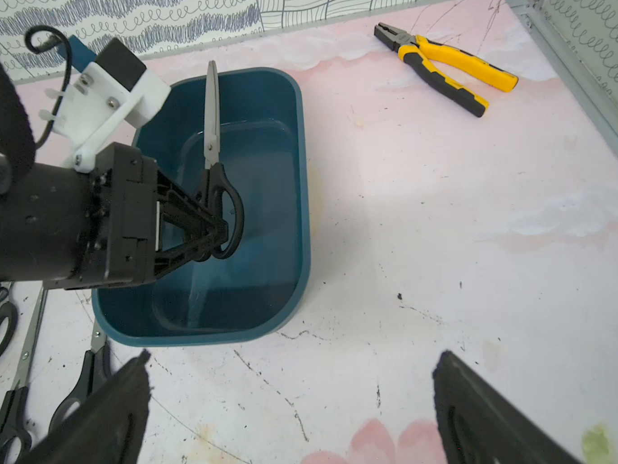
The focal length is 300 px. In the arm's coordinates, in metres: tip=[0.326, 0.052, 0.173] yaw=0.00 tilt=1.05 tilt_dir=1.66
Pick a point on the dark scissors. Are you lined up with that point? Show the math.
Dark scissors: pixel (95, 375)
Going straight down, the gripper lands at: (320, 394)
Gap right in the picture ≈ -0.186 m
Gap up in the picture ≈ 0.012 m
Picture right, in the arm's axes = (cos(yaw), sin(yaw)) = (cos(0.00), sin(0.00)) = (1.000, 0.000)
Picture up, in the arm's axes = (-sin(yaw), cos(yaw)) = (0.000, 1.000)
Move = gap right × picture right + gap up × picture up = -0.186 × (1.000, 0.000) + 0.012 × (0.000, 1.000) = (-0.186, 0.012) m
Target = tip + move = (0.326, 0.052) + (-0.186, 0.012) = (0.140, 0.064) m
Length of the move = √((-0.186)² + 0.012²) = 0.186 m
Lined up (within 0.02 m)? 0.186 ≥ 0.02, so no
